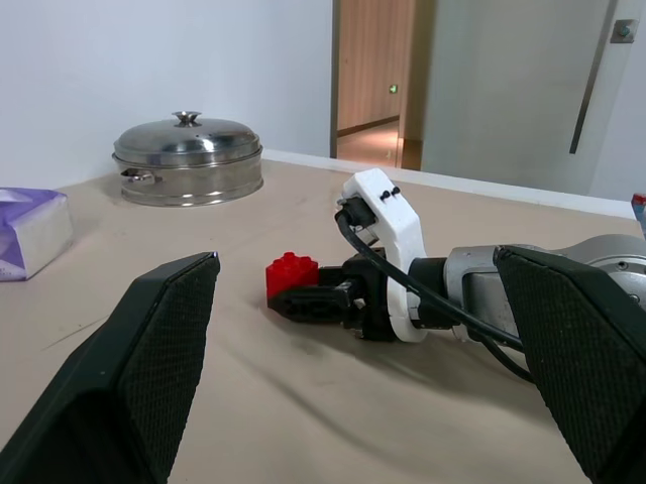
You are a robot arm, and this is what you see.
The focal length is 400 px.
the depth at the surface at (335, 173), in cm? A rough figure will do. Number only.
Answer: 71
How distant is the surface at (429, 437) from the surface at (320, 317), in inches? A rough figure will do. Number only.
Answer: 4
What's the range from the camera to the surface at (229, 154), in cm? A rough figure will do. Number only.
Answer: 55
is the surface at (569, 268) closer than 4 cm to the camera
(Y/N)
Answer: N
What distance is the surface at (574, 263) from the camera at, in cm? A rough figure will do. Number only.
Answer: 8
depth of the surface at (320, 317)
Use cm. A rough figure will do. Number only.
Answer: 28
